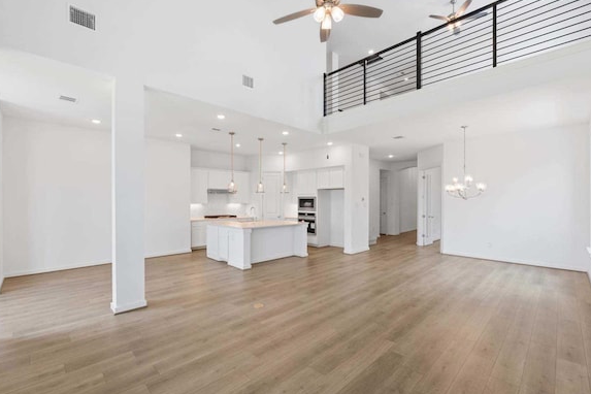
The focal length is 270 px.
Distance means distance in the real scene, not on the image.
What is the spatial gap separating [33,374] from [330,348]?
2.58m

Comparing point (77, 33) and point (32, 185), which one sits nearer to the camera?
point (77, 33)

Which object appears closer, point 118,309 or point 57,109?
point 118,309

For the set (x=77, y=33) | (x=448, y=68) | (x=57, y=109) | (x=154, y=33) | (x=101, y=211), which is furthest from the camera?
(x=448, y=68)

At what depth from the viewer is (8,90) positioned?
12.5 ft

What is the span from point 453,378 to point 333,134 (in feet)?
17.2

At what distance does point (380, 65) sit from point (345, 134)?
4620 mm

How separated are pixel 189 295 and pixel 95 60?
3396 millimetres

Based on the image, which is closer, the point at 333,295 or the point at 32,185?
the point at 333,295

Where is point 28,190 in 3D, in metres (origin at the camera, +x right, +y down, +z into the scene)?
(-5.29, -0.13, 5.07)

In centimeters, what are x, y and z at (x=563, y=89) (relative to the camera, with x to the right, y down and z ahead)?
(382, -153, 407)

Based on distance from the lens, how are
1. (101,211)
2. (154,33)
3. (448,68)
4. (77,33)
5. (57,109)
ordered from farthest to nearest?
(448,68)
(101,211)
(57,109)
(154,33)
(77,33)

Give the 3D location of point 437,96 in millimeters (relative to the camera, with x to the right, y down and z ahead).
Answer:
(2413, -1704, 4745)

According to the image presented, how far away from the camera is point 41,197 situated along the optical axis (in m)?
5.21

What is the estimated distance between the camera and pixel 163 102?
14.0 feet

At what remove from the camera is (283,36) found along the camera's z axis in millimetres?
5619

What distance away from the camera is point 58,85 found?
367cm

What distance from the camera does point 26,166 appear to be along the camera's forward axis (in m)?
5.05

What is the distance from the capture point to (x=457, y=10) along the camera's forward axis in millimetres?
6407

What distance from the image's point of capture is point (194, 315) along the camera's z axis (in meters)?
3.32

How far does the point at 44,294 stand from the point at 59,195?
2.41 m

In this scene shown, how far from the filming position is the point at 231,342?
8.76ft

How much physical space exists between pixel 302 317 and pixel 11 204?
5.91 m
